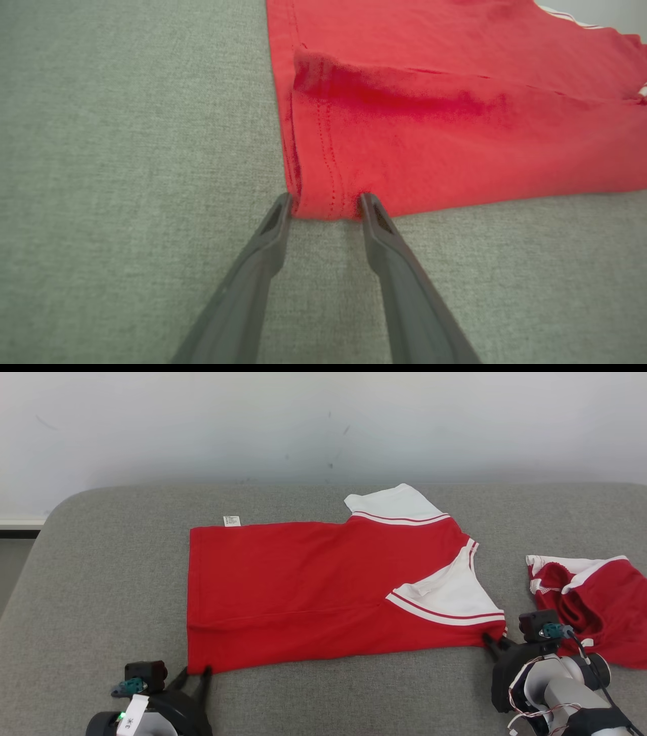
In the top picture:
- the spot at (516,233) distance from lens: 11.1 cm
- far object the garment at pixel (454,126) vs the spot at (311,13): The spot at (311,13)
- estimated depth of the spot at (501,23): 20.2 cm
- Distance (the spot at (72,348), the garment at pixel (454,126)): 18.2 cm
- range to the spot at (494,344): 9.2 cm
